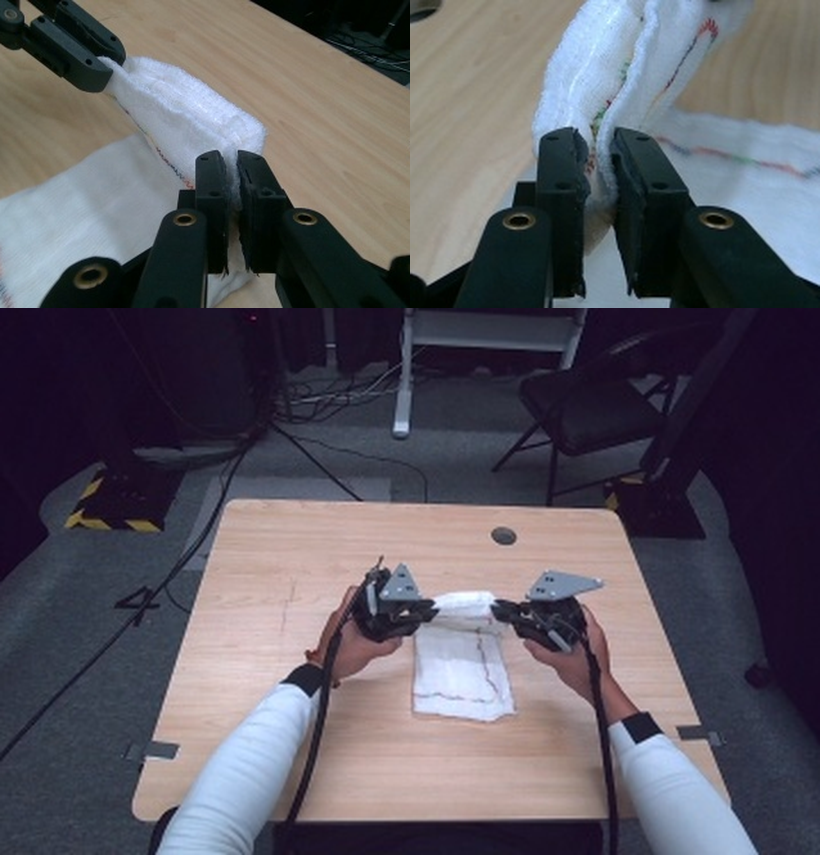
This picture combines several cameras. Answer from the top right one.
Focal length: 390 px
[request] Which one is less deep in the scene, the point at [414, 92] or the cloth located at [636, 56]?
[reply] The cloth located at [636, 56].
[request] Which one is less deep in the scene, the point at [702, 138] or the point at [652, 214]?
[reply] The point at [652, 214].
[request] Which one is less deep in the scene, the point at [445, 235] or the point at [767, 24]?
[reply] The point at [445, 235].
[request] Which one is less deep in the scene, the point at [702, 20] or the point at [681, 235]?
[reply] The point at [681, 235].
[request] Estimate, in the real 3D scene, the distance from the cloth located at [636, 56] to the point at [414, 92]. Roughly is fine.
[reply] 205 millimetres.
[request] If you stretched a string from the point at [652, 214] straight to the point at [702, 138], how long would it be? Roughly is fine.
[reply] 161 millimetres.
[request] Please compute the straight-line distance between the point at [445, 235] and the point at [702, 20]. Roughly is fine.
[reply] 156 millimetres.
